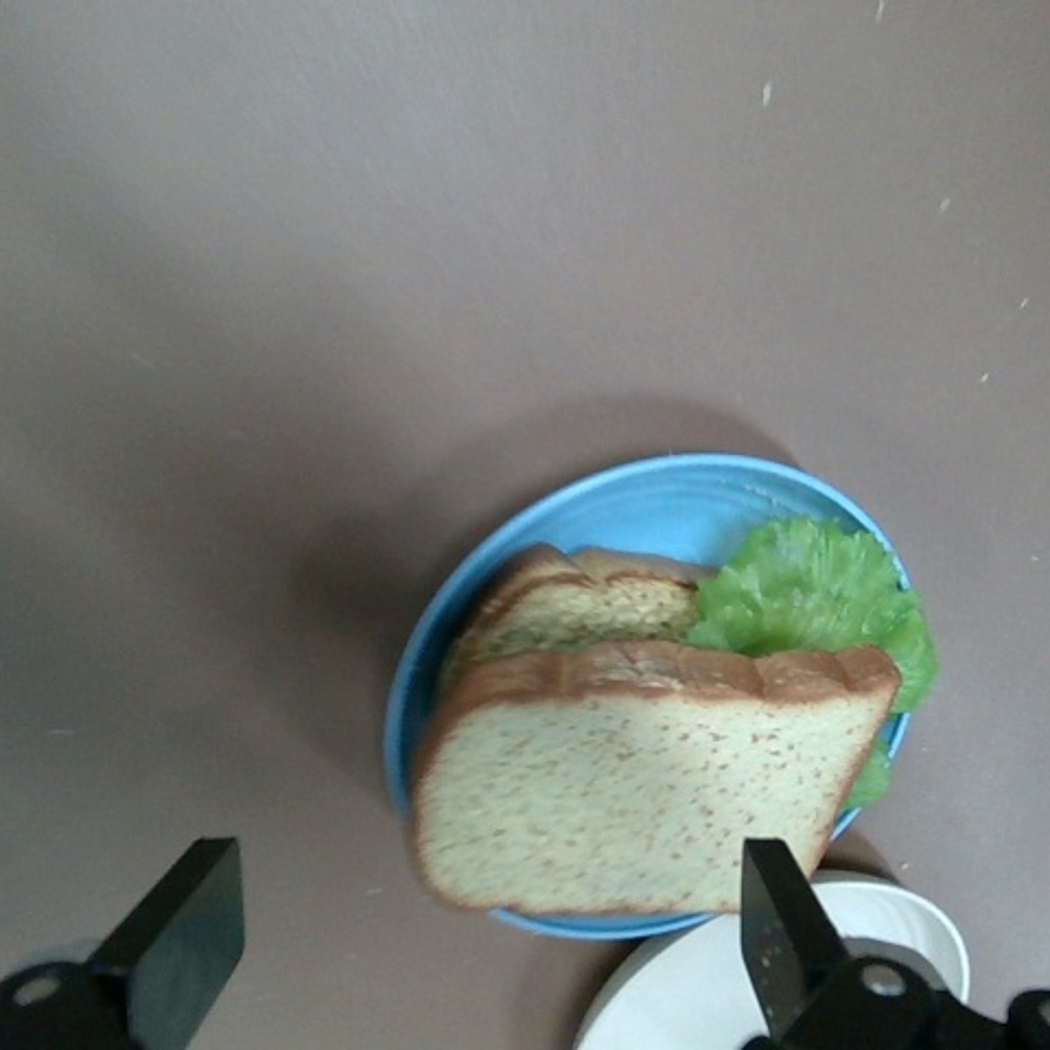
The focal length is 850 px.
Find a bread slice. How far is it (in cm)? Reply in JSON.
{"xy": [600, 777], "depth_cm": 24.2}
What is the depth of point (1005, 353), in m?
0.29
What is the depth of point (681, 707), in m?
0.23
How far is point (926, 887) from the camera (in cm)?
38.1
